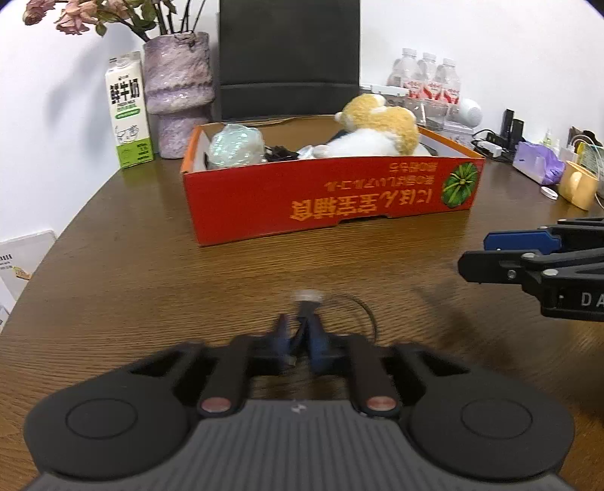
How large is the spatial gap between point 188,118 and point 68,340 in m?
0.431

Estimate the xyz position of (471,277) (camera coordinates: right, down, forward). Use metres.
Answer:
(0.104, 0.015, 0.148)

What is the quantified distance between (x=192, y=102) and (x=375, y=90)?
0.341m

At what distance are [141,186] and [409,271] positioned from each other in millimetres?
394

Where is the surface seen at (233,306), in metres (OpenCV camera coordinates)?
(-0.047, 0.038, 0.193)

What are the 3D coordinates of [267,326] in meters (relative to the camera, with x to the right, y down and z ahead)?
(-0.021, 0.048, 0.180)

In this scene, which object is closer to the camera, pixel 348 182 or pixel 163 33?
pixel 348 182

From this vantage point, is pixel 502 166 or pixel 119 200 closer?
pixel 119 200

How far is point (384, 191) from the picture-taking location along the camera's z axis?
26.2cm

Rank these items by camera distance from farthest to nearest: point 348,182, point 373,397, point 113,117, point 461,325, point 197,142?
point 113,117 > point 197,142 > point 348,182 > point 461,325 > point 373,397

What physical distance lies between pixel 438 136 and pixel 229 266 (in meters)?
0.337

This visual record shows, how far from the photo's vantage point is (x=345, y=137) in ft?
0.857

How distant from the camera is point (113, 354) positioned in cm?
15.3

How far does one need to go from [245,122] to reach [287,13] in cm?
23.4

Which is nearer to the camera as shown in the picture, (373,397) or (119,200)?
(373,397)

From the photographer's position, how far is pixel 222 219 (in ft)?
0.774

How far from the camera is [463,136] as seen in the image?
0.527 meters

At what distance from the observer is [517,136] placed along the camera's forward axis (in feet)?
2.071

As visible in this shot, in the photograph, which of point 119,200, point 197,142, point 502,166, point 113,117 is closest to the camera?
point 197,142

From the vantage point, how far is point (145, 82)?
397 millimetres

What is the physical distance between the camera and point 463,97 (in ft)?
1.976

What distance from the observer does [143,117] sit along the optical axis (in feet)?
1.443

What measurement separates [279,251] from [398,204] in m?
0.134
